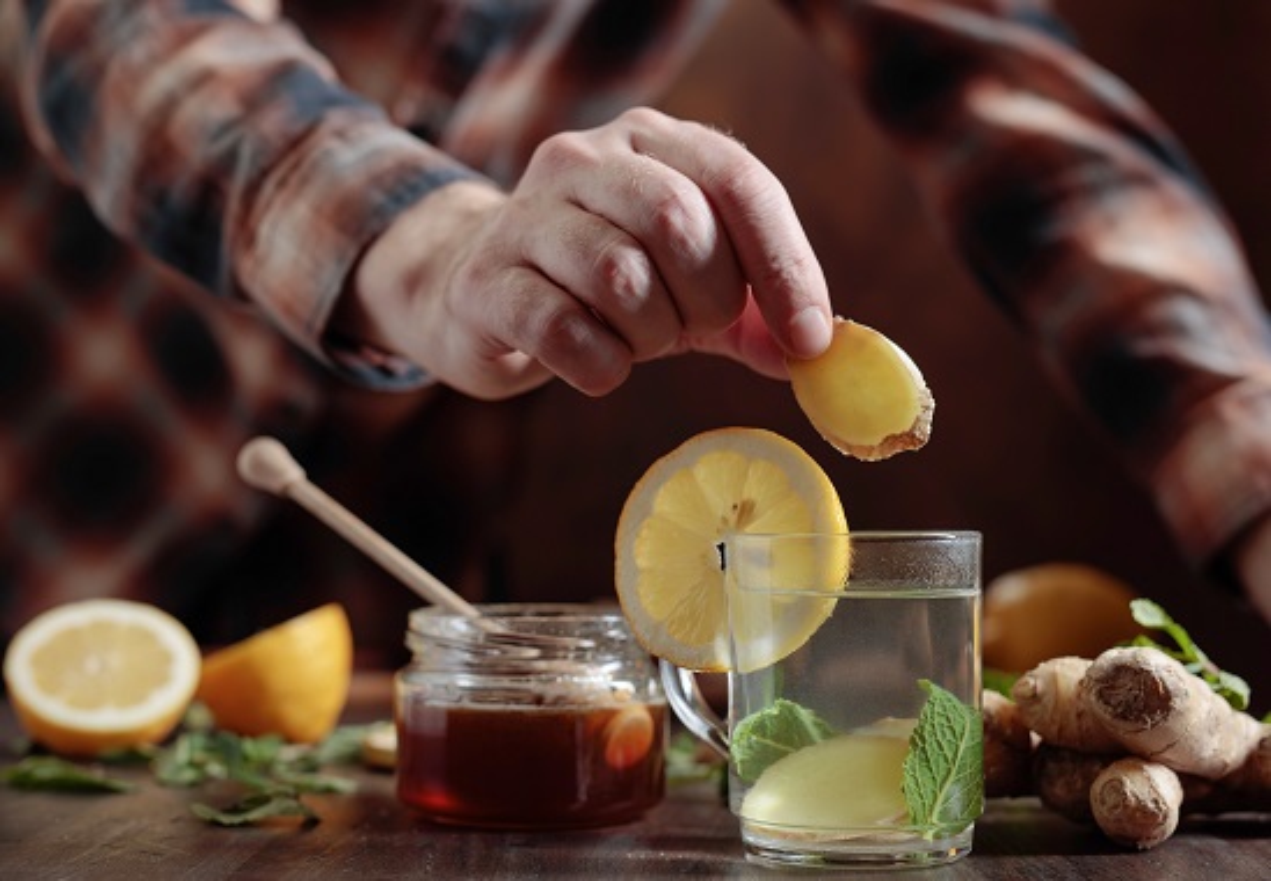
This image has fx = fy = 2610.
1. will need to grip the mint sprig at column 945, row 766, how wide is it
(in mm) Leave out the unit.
20
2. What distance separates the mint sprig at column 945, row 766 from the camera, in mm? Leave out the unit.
689
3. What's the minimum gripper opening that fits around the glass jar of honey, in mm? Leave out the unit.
81
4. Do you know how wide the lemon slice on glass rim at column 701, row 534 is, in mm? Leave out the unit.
65
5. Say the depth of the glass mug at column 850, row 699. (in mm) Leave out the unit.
693
